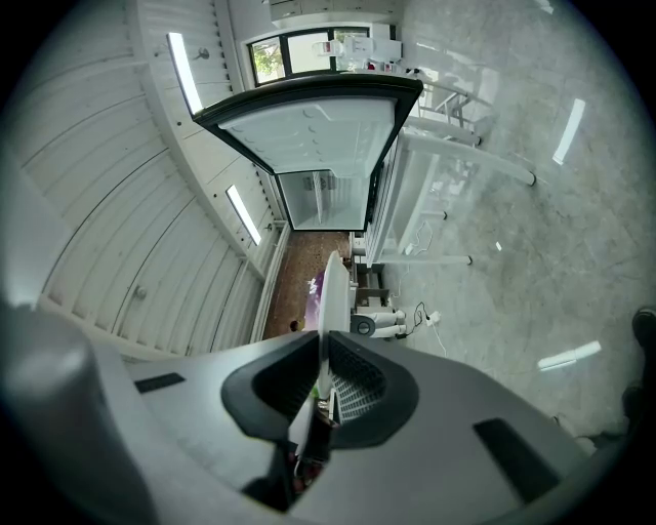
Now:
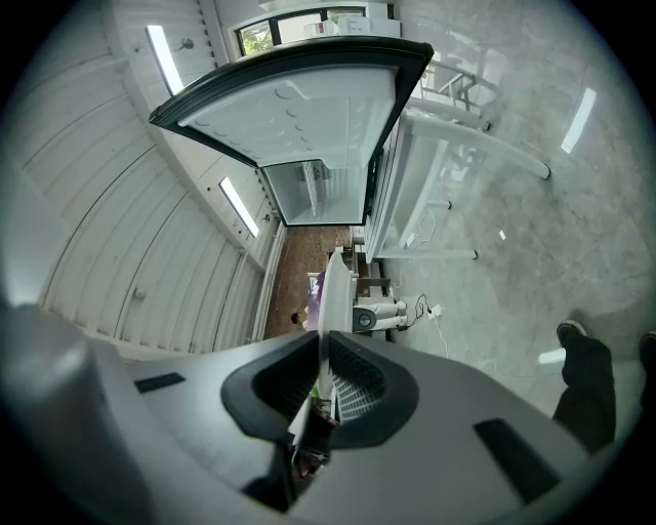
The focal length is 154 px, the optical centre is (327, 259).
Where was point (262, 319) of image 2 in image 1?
[260, 327]
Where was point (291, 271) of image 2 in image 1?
[291, 280]
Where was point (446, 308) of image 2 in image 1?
[444, 313]
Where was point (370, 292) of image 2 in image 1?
[369, 303]
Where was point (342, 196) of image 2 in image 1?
[346, 204]
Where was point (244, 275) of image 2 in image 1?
[244, 282]
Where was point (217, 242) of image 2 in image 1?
[220, 248]
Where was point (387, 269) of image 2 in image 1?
[386, 279]
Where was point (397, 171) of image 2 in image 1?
[395, 183]
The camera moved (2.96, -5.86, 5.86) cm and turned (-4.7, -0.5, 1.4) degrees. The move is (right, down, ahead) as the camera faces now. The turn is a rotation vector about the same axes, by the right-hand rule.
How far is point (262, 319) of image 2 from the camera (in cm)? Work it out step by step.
In image 1: (260, 327)
Lens distortion: too large to triangulate
Depth: about 296.7 cm
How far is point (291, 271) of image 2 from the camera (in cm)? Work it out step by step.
In image 1: (291, 280)
Lens distortion: small
Corrected for the turn = (291, 280) rotated by (4.7, 0.5, -1.4) degrees = (293, 268)
Parallax in y = 268 - 271 = -3 px, too small to triangulate
Depth: about 371.4 cm
